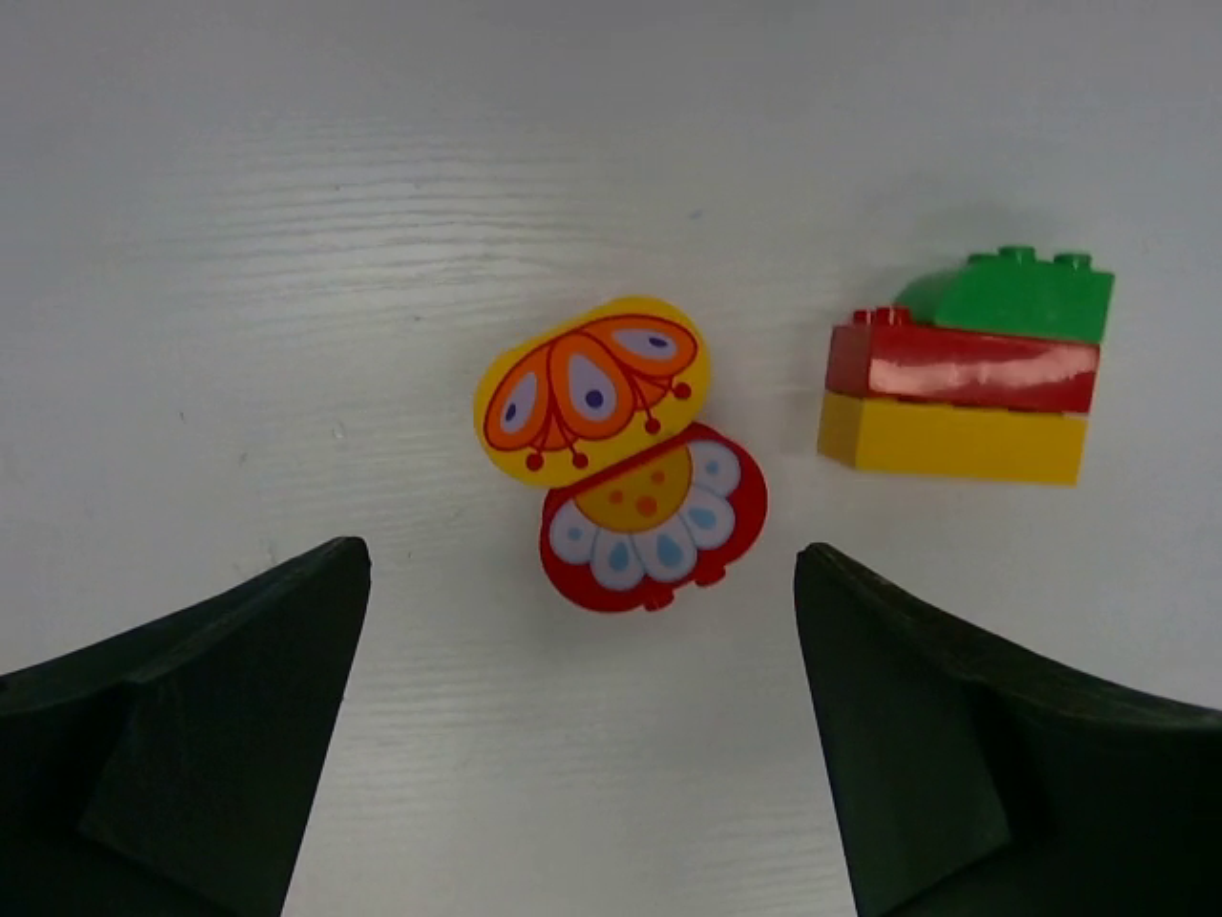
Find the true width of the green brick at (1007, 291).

0.023 m

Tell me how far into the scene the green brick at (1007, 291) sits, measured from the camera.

0.193 m

